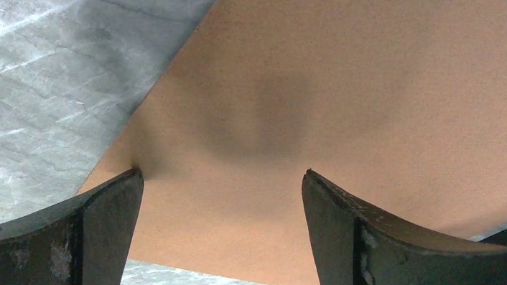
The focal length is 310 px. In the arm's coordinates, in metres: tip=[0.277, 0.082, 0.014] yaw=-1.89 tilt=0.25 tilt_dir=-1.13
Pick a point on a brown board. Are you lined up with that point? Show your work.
Brown board: pixel (351, 72)
Where the gripper would land: (218, 162)
Gap right in the image ≈ 0.057 m
Gap up in the image ≈ 0.047 m
Image right, in the arm's axes = (cos(yaw), sin(yaw)) = (cos(-1.89), sin(-1.89)) = (-0.314, -0.949)
Image up, in the arm's axes = (-sin(yaw), cos(yaw)) = (0.949, -0.314)
Move = gap right × image right + gap up × image up = 0.057 × (-0.314, -0.949) + 0.047 × (0.949, -0.314) = (0.027, -0.069) m
Target = tip + move = (0.277, 0.082) + (0.027, -0.069) = (0.304, 0.013) m
Length of the move = √(0.027² + (-0.069)²) = 0.074 m
Lined up (within 0.02 m)? 0.074 ≥ 0.02, so no
